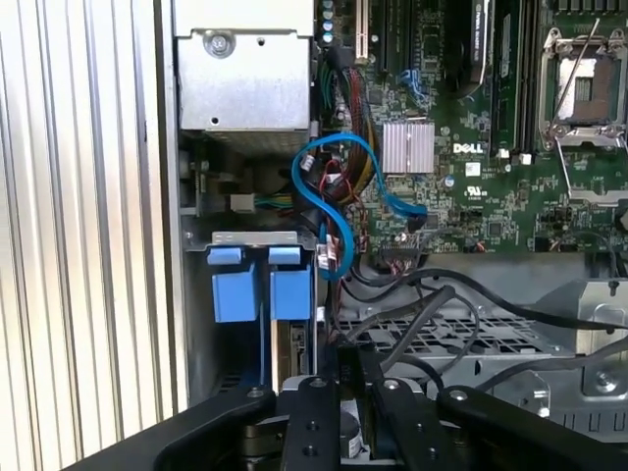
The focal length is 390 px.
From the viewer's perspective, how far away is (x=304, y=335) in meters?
0.214

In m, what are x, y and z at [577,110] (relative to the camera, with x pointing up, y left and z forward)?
(0.113, -0.230, 0.334)

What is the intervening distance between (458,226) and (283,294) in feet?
0.671

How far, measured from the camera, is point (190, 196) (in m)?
0.207

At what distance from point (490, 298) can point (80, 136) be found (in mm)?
390

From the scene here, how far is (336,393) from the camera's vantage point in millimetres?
103

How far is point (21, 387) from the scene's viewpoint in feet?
1.176

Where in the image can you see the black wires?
[432, 295]

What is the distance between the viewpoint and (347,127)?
309 mm

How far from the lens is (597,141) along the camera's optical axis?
331 mm

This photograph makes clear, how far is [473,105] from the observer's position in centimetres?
33.2

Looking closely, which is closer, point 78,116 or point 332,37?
point 332,37

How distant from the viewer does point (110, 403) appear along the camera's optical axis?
0.365 m

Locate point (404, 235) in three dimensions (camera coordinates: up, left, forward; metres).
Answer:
(0.005, -0.081, 0.342)

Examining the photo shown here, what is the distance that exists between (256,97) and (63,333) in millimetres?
307

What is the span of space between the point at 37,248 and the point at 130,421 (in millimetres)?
182

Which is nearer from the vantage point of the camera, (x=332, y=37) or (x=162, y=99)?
(x=162, y=99)

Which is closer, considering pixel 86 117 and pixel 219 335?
pixel 219 335
